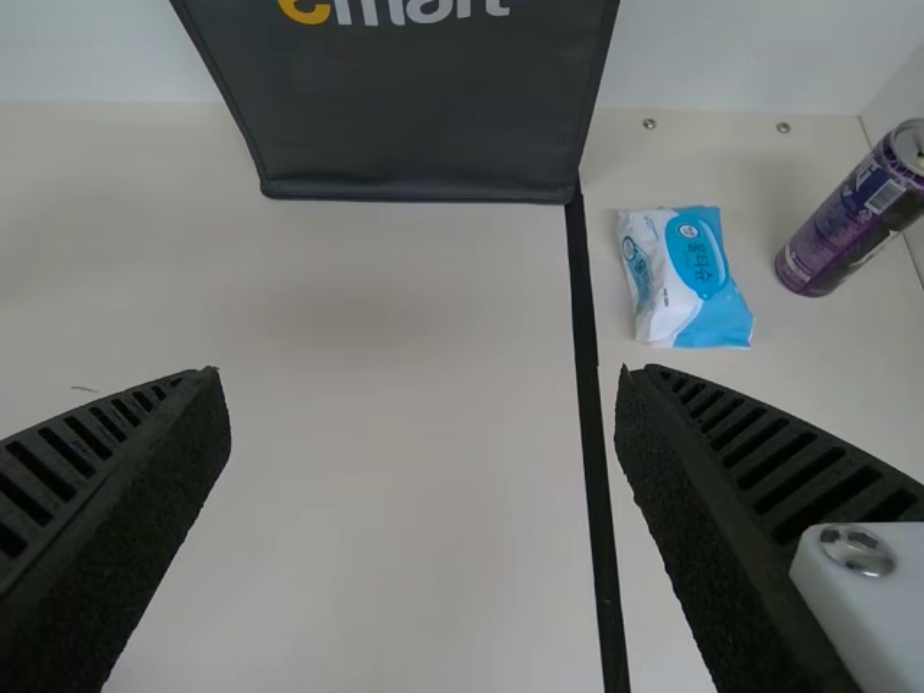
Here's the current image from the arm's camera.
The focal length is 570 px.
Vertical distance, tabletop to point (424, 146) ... 0.062 m
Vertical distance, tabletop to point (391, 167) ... 0.035 m
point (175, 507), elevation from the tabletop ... 0.338 m
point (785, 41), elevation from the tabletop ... 0.080 m
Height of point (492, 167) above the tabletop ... 0.037 m
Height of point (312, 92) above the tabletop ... 0.117 m
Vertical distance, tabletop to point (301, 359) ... 0.000 m
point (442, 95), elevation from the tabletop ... 0.116 m
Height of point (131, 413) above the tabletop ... 0.343 m
